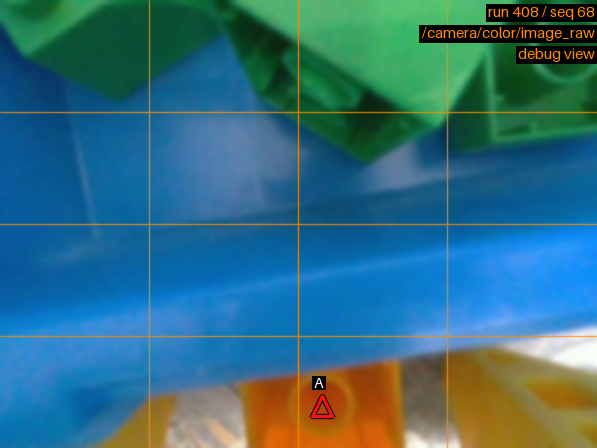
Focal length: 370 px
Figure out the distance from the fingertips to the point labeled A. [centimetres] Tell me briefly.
1.7 centimetres in a straight line.
